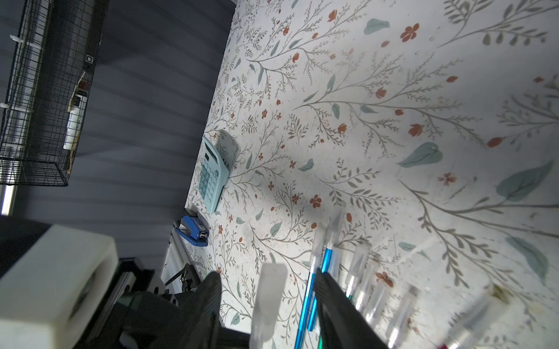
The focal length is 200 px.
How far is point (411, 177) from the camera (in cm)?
18.4
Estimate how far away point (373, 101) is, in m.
0.22
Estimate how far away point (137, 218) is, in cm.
60.3
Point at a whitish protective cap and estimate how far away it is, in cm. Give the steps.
Pixel: (336, 220)
Endpoints: (328, 248), (340, 205)
Size in the image = sqrt((340 - 328)^2 + (248 - 205)^2) = 45 px
Real size ≈ 4.8 cm
Distance = focal length * real size / size in the image = 200 * 4.8 / 45 = 21.3 cm
